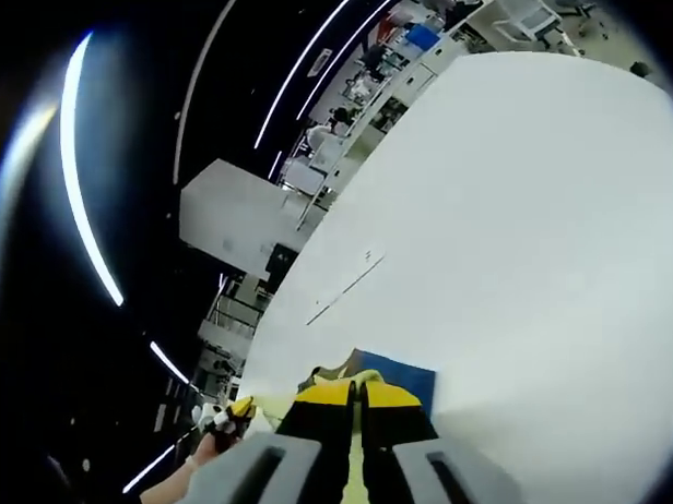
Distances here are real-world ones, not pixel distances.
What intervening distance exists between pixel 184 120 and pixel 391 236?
2924 millimetres

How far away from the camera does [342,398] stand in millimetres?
83

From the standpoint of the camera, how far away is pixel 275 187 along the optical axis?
3.285m

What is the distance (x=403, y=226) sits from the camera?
322 millimetres

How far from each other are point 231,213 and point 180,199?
0.870 m

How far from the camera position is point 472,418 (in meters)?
0.099

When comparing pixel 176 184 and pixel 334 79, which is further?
pixel 334 79

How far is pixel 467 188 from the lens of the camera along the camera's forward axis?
0.220 metres

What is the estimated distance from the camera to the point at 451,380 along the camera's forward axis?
132 millimetres

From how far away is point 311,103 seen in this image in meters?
5.095

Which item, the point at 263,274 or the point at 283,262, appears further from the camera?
the point at 263,274

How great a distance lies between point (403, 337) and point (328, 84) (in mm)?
6387

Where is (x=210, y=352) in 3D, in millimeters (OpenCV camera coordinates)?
(-3308, 2496, 4872)

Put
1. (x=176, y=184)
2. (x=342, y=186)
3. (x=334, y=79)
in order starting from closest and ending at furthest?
(x=342, y=186) < (x=176, y=184) < (x=334, y=79)

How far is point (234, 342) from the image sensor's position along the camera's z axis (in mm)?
5060

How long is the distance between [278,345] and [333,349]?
18.99 inches

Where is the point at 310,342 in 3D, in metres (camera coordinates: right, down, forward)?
(-0.055, 0.186, 0.451)

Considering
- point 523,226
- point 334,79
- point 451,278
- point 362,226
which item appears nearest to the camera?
point 523,226

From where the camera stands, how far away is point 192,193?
257.0 cm

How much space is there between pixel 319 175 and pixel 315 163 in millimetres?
140

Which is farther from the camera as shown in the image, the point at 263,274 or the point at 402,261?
the point at 263,274

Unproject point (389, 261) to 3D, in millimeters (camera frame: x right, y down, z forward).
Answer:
(73, 13, 313)

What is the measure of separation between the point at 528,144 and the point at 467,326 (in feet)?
0.616
